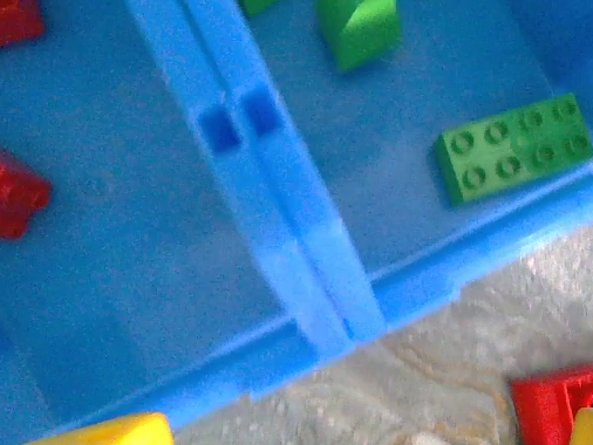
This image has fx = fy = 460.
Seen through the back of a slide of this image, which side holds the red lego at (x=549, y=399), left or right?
Left.

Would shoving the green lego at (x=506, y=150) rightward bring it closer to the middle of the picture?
No.

